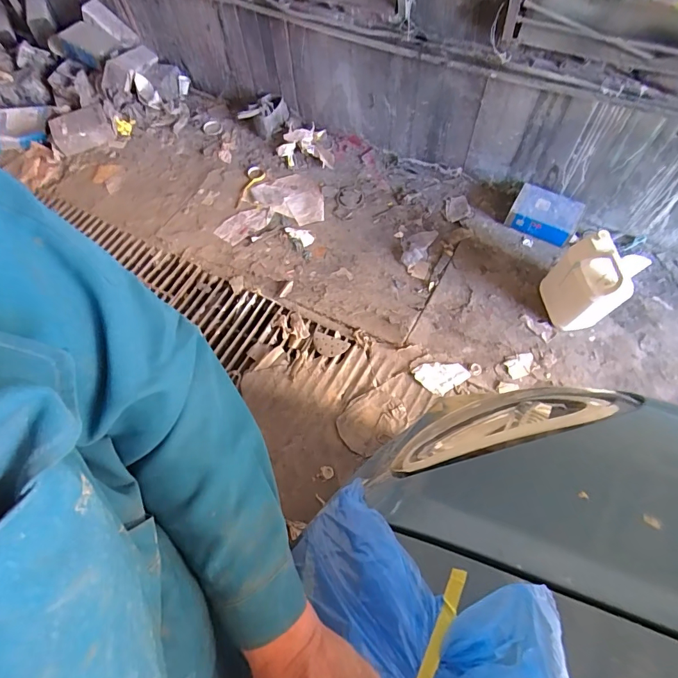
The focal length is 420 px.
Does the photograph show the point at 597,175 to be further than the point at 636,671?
Yes

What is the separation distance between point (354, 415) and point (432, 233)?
879mm

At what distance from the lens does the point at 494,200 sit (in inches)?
72.91

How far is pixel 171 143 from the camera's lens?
216.2 centimetres

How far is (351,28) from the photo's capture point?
1.583 meters

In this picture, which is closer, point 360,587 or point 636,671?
point 360,587

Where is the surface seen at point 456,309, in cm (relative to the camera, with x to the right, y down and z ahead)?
(45.8, -11.4, 163.1)

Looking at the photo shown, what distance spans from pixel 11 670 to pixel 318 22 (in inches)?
79.83

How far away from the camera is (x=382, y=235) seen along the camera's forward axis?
1822 millimetres

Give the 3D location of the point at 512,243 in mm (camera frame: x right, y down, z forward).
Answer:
(734, -402, 1765)

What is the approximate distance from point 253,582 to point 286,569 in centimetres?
3.1

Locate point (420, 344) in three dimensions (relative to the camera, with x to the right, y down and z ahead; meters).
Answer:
(0.304, 0.020, 1.555)

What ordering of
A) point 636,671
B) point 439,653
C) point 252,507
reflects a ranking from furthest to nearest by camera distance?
1. point 636,671
2. point 439,653
3. point 252,507

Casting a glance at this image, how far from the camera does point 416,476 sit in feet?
1.797

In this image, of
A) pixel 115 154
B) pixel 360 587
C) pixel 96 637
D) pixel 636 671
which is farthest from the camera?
pixel 115 154

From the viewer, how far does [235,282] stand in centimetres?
175.6

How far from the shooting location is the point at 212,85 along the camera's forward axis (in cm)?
238.1

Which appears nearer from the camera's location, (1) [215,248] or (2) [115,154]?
(1) [215,248]

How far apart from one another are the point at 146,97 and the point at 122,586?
2.748m

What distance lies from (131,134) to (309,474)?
6.677 ft

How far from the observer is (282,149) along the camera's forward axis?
2.034m

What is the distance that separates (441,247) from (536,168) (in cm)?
49.1

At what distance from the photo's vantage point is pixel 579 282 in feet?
4.524
